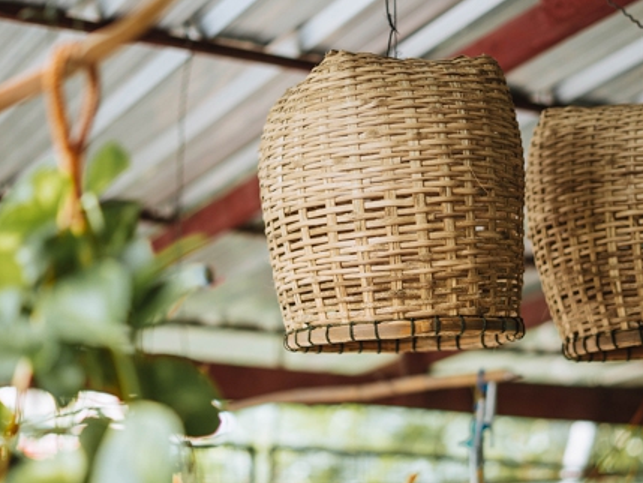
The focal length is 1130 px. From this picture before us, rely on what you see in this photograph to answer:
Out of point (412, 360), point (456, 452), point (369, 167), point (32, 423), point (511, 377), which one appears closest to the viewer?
point (32, 423)

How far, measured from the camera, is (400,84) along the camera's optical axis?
4.85ft

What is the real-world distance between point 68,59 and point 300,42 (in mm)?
2462

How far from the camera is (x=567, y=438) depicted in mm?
9813

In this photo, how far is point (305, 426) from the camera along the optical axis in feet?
30.9

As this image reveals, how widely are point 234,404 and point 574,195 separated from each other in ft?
12.1

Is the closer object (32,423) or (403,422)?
(32,423)

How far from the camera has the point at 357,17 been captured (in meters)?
3.05

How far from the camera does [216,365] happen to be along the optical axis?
5.38 meters

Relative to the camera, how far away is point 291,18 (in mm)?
3042

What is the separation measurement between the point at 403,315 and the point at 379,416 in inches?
320

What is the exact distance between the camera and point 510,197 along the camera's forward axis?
1.49 metres

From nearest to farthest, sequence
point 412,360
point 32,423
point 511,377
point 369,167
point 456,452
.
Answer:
point 32,423
point 369,167
point 511,377
point 412,360
point 456,452

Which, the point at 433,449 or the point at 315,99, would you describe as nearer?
the point at 315,99

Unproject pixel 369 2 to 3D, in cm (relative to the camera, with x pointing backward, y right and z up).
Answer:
(-297, 13, 62)

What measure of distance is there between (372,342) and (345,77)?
1.21 ft

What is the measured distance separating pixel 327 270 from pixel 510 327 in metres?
0.25

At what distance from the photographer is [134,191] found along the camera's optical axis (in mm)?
4271

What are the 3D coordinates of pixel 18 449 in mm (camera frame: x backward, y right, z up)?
(-902, -240, -165)

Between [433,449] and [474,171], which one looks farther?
[433,449]

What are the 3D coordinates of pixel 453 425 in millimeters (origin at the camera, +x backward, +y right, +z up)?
(-9335, 1101, -1532)

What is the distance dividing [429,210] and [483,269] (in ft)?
0.35

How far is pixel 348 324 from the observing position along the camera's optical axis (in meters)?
1.46
